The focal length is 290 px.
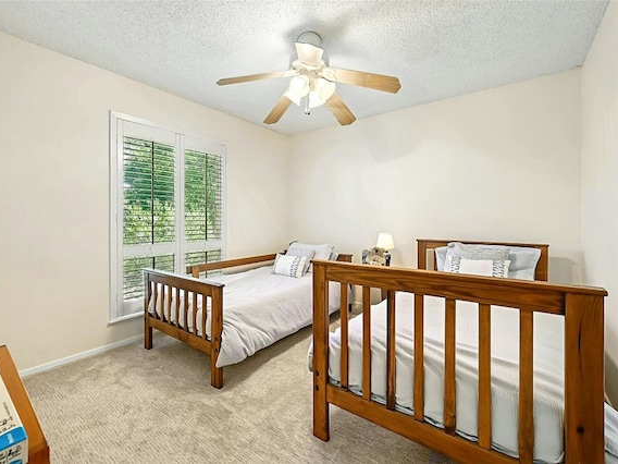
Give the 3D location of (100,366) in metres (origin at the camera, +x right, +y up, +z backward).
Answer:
(-1.70, -1.09, -2.38)

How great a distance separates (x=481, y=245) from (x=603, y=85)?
4.86ft

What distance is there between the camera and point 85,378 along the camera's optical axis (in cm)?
220

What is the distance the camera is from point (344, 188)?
160 inches

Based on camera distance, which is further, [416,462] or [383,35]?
[383,35]

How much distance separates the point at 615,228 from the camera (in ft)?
6.00

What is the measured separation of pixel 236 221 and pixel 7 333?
90.9 inches

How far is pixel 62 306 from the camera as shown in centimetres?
243

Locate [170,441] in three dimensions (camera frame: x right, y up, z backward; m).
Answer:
(-0.75, -1.13, -1.58)

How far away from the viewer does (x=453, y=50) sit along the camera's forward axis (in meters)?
2.34

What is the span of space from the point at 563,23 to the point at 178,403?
3638 millimetres

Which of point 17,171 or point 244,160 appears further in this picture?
point 244,160

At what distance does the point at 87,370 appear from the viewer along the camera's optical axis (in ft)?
7.59

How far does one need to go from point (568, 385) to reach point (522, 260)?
1.93 meters

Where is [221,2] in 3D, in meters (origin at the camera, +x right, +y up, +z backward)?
(-0.54, 1.42, -1.81)

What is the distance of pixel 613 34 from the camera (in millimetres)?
1810

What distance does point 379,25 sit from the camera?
202cm

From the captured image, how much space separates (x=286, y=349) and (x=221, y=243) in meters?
1.61

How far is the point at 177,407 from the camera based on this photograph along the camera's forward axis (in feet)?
6.10

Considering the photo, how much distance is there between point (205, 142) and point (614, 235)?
368 cm

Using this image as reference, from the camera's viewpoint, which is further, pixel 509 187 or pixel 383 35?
pixel 509 187

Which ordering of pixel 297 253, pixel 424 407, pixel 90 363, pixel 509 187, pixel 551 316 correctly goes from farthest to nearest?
1. pixel 297 253
2. pixel 509 187
3. pixel 90 363
4. pixel 551 316
5. pixel 424 407

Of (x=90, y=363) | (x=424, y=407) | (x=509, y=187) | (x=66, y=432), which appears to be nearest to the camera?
(x=424, y=407)
